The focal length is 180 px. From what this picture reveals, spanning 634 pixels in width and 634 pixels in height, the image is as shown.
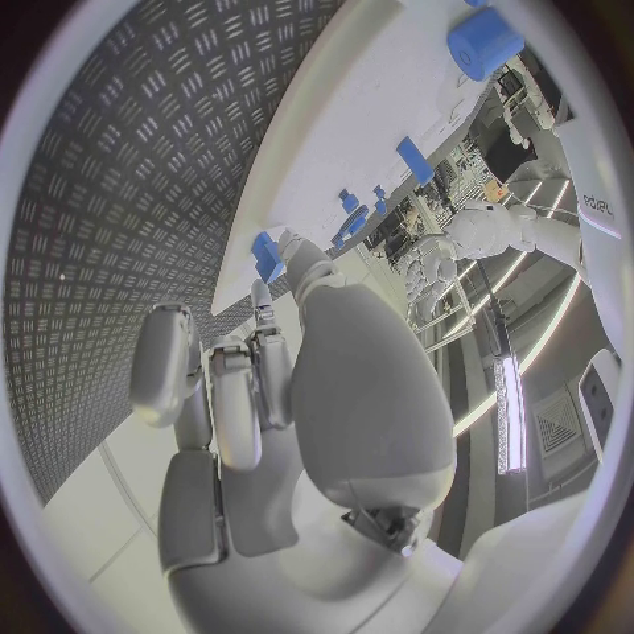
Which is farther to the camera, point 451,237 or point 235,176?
point 451,237

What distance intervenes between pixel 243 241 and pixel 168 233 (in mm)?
51

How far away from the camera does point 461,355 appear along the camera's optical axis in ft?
7.09

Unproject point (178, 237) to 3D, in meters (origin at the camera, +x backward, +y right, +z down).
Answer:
(-0.071, -0.066, -0.032)

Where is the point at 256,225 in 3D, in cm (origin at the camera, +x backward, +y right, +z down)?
(-10.4, -3.5, -4.6)

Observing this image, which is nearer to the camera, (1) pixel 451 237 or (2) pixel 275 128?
(2) pixel 275 128

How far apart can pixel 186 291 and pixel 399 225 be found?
1.97 m

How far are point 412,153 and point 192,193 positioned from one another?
6.35 inches

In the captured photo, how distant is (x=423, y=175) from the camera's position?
0.12m

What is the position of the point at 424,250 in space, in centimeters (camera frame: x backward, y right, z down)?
(-35.1, 25.7, -12.2)

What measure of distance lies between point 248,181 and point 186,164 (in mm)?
34

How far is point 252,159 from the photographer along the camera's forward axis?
0.231 ft

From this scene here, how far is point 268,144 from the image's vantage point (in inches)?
2.54

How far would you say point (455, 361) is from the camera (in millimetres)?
2187

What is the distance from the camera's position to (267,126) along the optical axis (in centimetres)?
6.1

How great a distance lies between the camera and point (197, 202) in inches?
2.60

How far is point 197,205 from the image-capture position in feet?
0.22

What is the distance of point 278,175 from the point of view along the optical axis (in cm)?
7.4

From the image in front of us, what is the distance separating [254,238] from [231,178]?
0.05 metres

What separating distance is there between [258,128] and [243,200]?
0.03 metres
